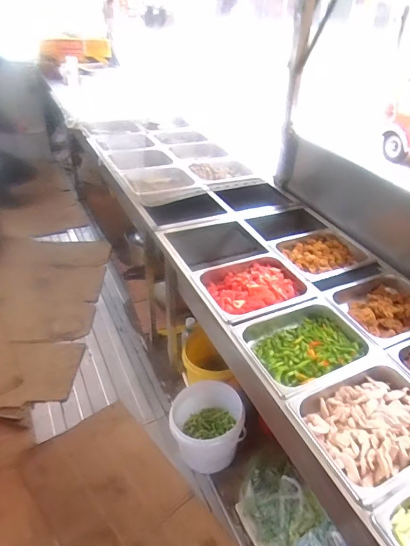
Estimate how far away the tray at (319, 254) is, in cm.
153.1
